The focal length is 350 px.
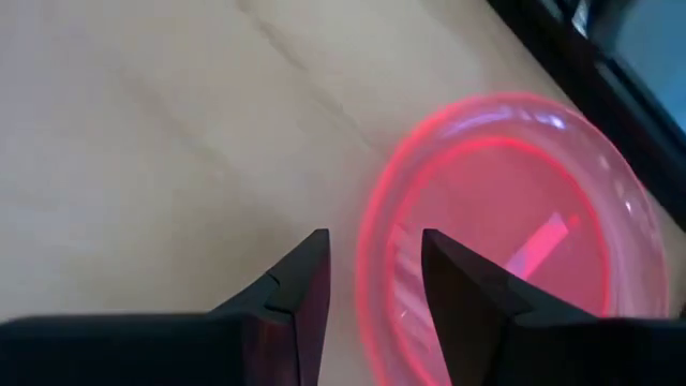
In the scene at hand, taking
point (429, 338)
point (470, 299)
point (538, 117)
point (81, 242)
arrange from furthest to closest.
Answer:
point (538, 117)
point (429, 338)
point (81, 242)
point (470, 299)

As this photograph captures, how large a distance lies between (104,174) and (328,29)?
10.3 cm

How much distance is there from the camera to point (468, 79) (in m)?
0.165

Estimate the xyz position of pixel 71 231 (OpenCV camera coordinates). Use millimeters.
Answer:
(-88, 12, 112)

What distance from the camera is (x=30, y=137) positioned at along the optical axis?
0.113m

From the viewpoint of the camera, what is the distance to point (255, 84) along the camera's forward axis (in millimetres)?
136

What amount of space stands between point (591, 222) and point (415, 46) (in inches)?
4.78

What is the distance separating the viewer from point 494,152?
0.525ft

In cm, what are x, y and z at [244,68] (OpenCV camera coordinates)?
(-3.8, -4.9, 13.6)

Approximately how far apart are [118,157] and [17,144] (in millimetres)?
29

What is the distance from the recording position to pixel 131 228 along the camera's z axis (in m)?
0.117

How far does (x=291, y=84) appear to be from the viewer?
14.0cm

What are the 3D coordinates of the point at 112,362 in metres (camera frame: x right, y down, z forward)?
(-0.024, 0.018, 0.036)

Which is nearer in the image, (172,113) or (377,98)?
(172,113)

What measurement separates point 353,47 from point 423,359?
0.133m

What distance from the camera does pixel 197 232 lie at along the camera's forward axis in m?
0.123

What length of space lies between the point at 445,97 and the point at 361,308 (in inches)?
3.96

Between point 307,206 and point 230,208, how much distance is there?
0.092ft

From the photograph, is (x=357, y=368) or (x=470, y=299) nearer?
(x=470, y=299)

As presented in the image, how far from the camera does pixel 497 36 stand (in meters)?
0.174

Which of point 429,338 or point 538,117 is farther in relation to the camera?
point 538,117

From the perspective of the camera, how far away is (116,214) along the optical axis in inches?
4.58

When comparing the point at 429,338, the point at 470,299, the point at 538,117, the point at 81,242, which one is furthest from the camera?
the point at 538,117
